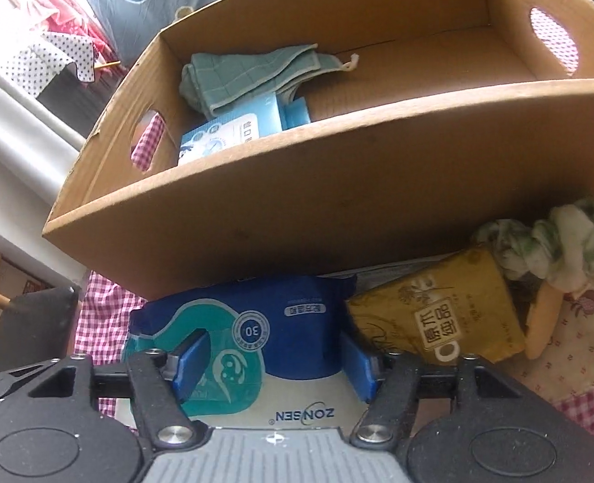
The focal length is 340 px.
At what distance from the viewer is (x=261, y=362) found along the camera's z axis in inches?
6.18

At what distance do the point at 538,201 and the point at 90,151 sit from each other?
293 mm

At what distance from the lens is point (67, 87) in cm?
109.1

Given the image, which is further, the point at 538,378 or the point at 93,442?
the point at 538,378

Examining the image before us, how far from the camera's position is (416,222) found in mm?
153

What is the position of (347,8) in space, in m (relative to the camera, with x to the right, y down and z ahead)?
(0.056, -0.243, 0.295)

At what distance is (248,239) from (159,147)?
196 millimetres

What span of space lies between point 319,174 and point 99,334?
0.873 ft

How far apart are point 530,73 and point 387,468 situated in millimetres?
336

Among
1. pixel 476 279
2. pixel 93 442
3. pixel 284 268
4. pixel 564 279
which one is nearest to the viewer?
pixel 93 442

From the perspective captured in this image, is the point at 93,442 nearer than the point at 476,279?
Yes

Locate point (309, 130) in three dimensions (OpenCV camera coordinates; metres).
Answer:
(0.005, -0.039, 0.117)

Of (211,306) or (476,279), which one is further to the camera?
(211,306)

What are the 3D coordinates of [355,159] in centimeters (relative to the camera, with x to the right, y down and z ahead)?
(2.2, -3.0, 12.2)

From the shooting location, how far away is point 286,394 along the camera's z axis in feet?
0.479

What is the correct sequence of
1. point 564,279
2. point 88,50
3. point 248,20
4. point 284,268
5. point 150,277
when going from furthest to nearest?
point 88,50
point 248,20
point 150,277
point 284,268
point 564,279

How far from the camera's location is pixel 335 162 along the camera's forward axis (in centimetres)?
12.5

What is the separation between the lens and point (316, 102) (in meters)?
0.311

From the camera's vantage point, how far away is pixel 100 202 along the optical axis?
15.6 centimetres

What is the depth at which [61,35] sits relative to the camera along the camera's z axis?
1.014 m

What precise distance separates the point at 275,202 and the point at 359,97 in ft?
0.651

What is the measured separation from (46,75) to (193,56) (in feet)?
3.842

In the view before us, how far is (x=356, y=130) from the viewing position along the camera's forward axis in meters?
0.111
